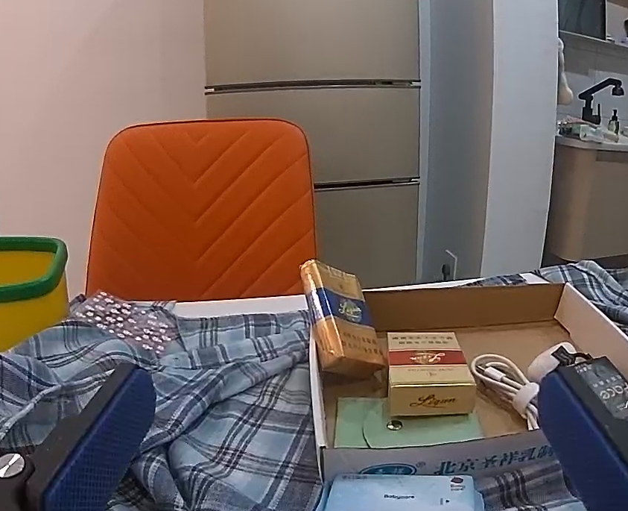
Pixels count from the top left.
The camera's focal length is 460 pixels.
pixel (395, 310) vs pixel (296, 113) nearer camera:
pixel (395, 310)
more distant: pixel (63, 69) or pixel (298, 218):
pixel (63, 69)
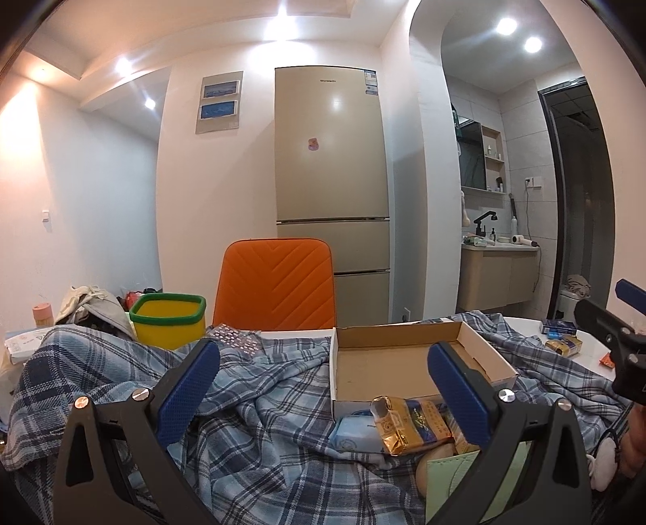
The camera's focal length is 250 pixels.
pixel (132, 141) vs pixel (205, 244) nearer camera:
pixel (205, 244)
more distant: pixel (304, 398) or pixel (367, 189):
pixel (367, 189)
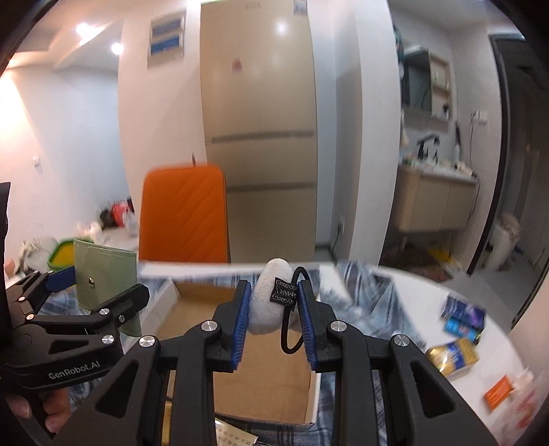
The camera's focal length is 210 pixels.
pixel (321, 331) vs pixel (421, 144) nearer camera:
pixel (321, 331)
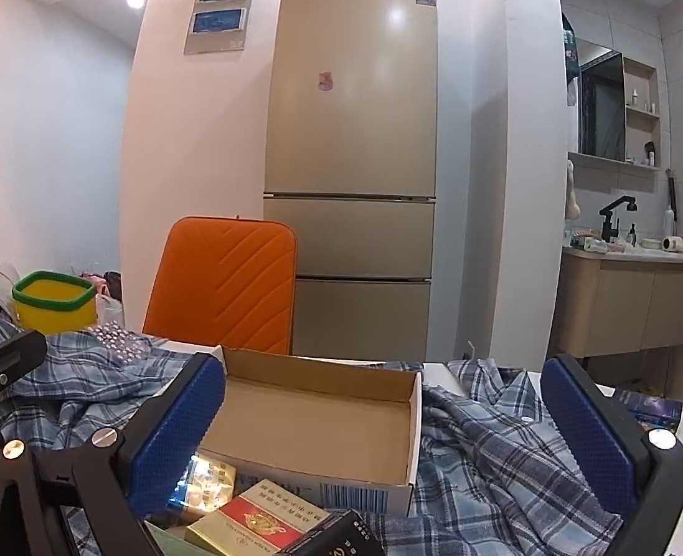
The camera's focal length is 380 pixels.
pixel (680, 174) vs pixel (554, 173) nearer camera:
pixel (554, 173)
